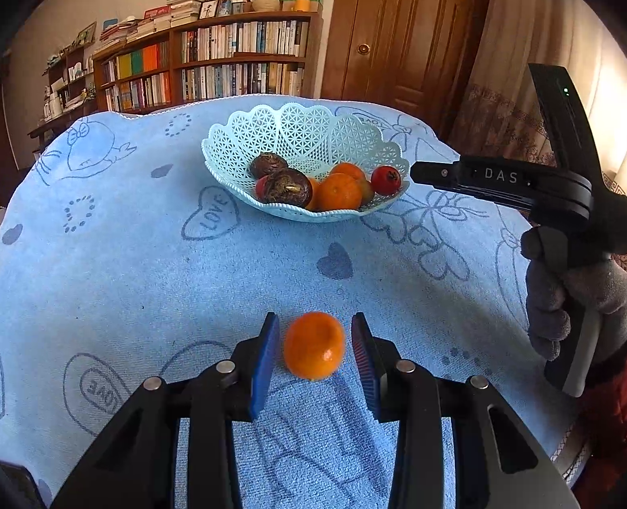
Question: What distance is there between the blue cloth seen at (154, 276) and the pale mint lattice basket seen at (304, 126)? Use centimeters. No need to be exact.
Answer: 26 centimeters

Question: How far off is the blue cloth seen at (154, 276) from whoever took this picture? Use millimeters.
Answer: 172 millimeters

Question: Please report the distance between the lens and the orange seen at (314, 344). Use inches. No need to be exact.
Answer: 5 inches

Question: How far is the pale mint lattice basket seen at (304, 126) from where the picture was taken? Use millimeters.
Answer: 309 millimeters

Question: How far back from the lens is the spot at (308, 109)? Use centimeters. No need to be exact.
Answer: 30 centimeters

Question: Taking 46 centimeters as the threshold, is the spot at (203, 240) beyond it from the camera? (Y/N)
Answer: N

